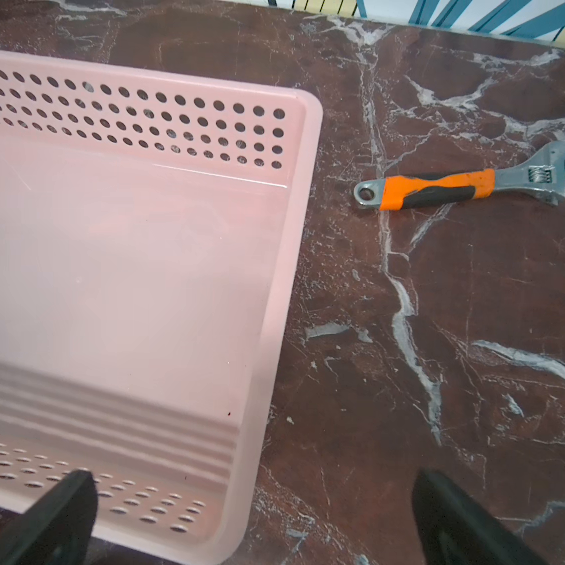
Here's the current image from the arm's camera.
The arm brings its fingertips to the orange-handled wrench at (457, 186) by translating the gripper 16.7 cm to the right, 3.9 cm up and 22.7 cm forward.
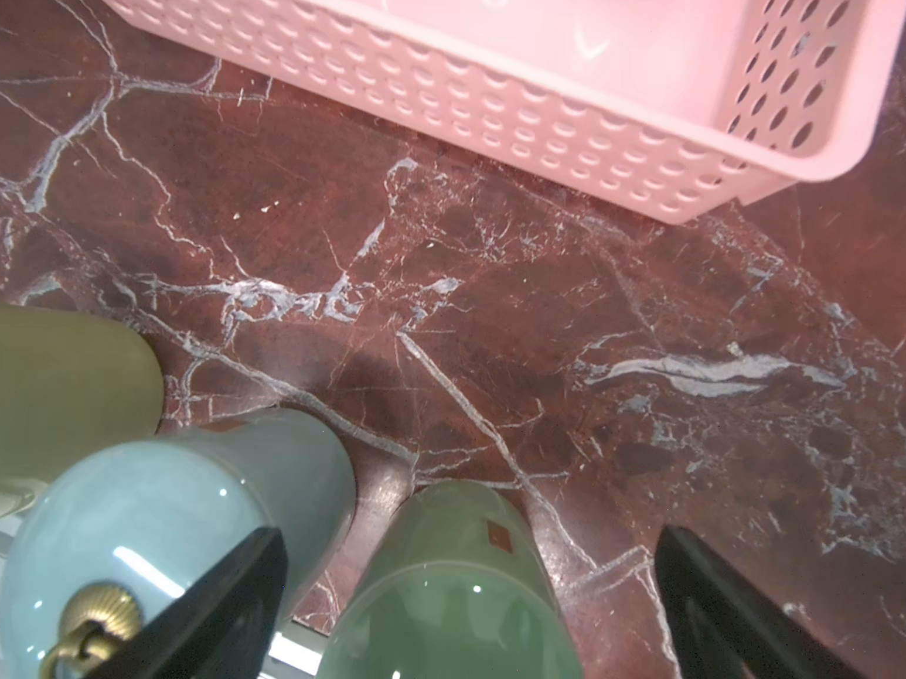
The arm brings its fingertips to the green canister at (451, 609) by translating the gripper 0.6 cm to the left, 2.9 cm down and 0.3 cm forward.
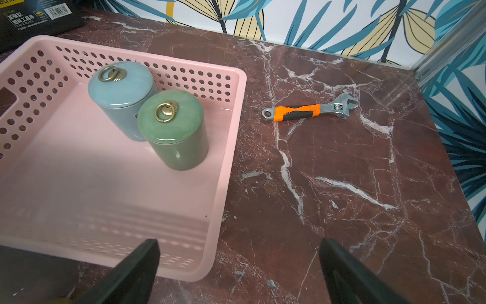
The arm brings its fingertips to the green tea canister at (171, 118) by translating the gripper 8.0 cm to the left, 3.0 cm up and 12.9 cm forward.
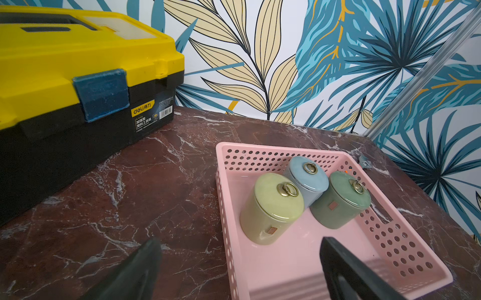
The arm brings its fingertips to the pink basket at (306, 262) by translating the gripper 11.4 cm to the right, 20.4 cm down and 11.2 cm forward.
